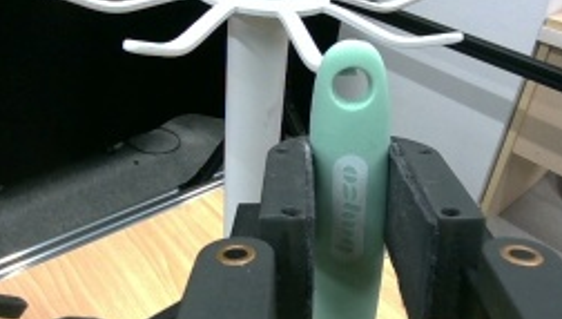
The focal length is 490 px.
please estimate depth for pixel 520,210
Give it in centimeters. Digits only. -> 172.1
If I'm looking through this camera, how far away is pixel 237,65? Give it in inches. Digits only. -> 5.8
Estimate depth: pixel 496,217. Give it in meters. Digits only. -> 1.678
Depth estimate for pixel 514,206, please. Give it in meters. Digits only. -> 1.735
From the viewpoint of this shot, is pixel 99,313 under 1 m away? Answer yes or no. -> yes
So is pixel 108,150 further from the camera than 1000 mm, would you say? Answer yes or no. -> yes
